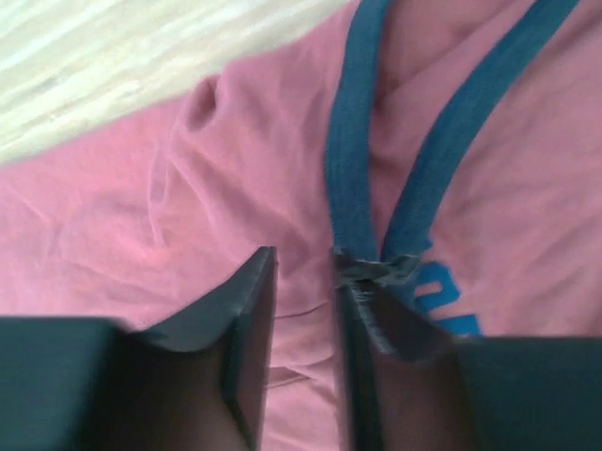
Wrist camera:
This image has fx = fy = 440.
measured depth of the point at x=96, y=105 - 23 centimetres.
viewer distance to the point at x=547, y=197 - 15 centimetres.
far object the point at x=208, y=20 vs the point at x=290, y=212 - The point at x=208, y=20.
distance camera to the point at x=144, y=370 - 5 centimetres.
Euclidean distance the point at x=144, y=370 to the point at x=208, y=20 - 19 centimetres.
sensor-to-point at x=239, y=178 distance - 17 centimetres.
